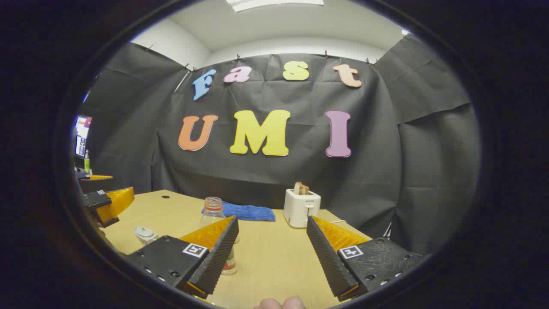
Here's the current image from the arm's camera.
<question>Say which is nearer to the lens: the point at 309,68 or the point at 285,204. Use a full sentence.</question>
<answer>Of the two, the point at 309,68 and the point at 285,204, the one nearest the camera is the point at 285,204.</answer>
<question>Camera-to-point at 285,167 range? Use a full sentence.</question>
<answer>The distance from the camera to the point at 285,167 is 77.3 cm.</answer>
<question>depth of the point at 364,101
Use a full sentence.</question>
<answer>Looking through the camera, the point at 364,101 is about 70.7 cm away.</answer>
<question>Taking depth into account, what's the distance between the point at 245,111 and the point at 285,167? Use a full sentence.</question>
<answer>The point at 285,167 lies at a distance from the point at 245,111 of about 51.4 cm.</answer>
